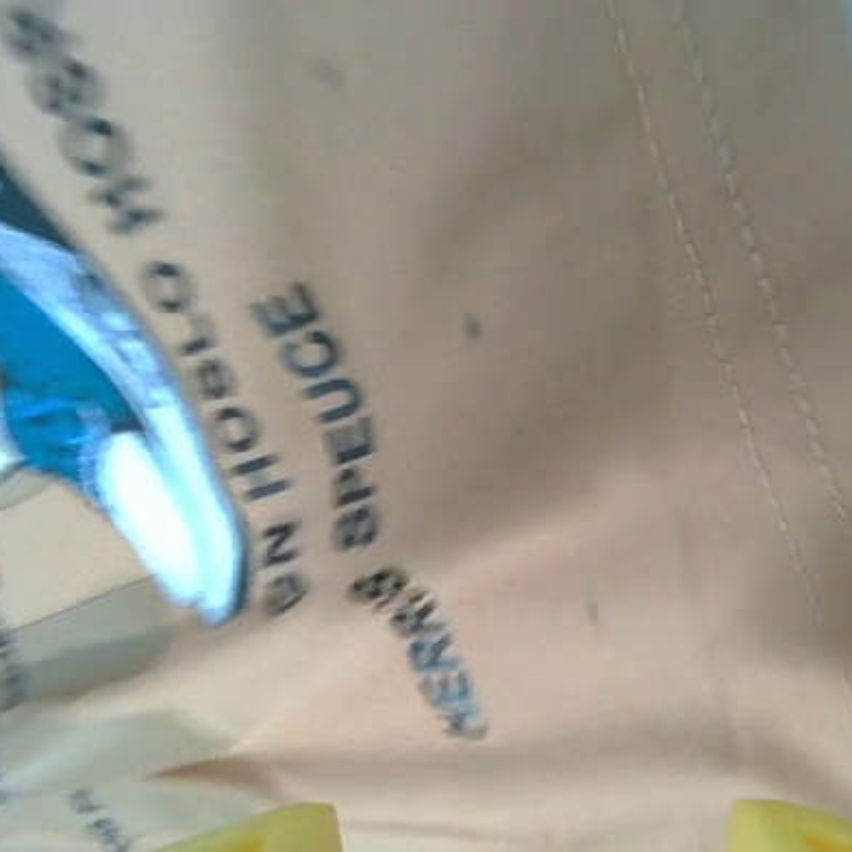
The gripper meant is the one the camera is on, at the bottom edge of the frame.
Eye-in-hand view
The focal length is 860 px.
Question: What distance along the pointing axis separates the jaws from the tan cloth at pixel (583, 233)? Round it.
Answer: About 3 cm

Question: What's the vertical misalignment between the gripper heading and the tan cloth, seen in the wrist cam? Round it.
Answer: 6 cm up

